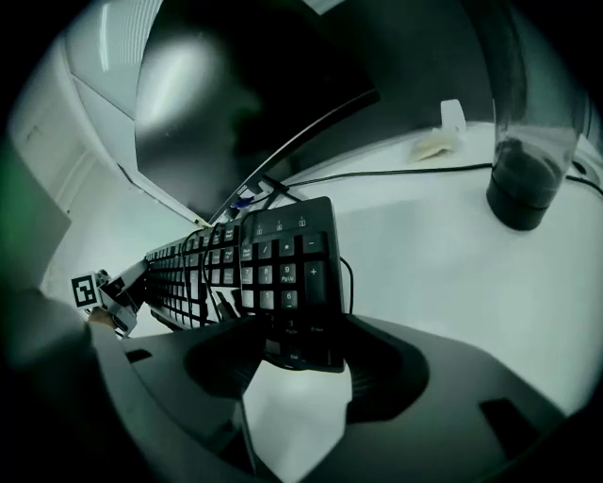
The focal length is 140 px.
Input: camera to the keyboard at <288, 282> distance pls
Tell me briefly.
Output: Roughly 8.9 centimetres.
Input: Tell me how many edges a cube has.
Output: A cube has twelve edges.
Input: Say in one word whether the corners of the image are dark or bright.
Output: Dark
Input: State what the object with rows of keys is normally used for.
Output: Typing on a computer
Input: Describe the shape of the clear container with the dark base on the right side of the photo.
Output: It is a tall, roughly cylindrical shape.
